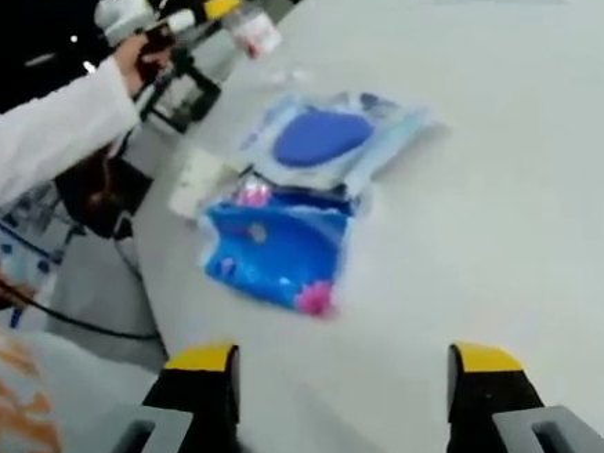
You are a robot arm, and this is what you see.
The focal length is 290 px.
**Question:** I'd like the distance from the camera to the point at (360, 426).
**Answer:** 142mm.

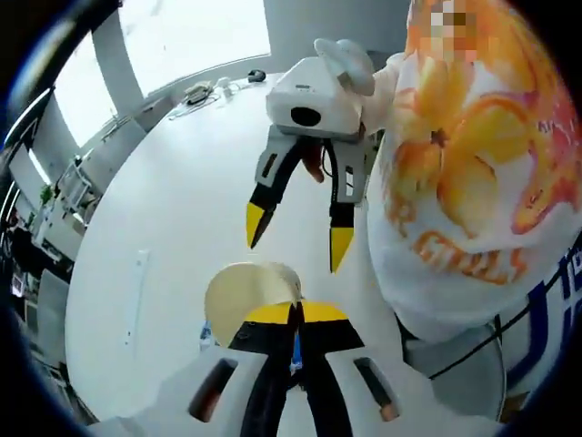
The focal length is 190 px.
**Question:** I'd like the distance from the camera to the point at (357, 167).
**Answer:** 167mm.

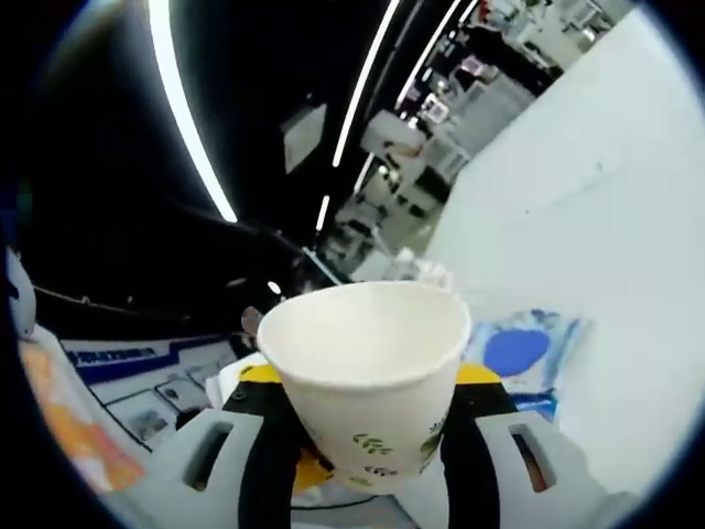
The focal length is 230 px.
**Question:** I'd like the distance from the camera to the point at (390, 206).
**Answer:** 4415mm.

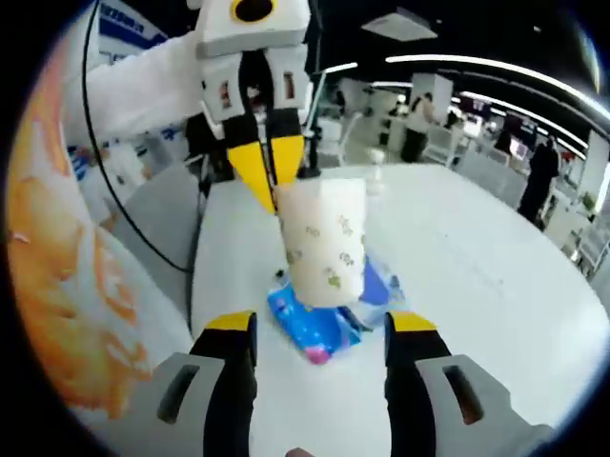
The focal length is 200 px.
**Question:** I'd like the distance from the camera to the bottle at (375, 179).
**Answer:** 413mm.

